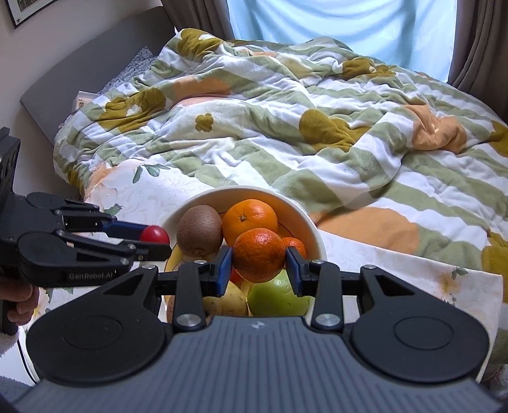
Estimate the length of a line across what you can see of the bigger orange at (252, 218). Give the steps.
Actual size: about 5.6 cm
Edges: (222, 228), (274, 212)
Size in pixels = sqrt((274 - 222)^2 + (228 - 212)^2) = 54 px
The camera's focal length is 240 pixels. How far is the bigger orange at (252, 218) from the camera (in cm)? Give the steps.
Depth = focal length * actual size / size in pixels = 240 * 5.6 / 54 = 24.9 cm
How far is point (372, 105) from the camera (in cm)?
63.9
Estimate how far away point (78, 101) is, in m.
0.826
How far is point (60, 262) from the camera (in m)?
0.107
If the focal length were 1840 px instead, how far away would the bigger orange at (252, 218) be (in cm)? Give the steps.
Depth = focal length * actual size / size in pixels = 1840 * 5.6 / 54 = 190.8 cm
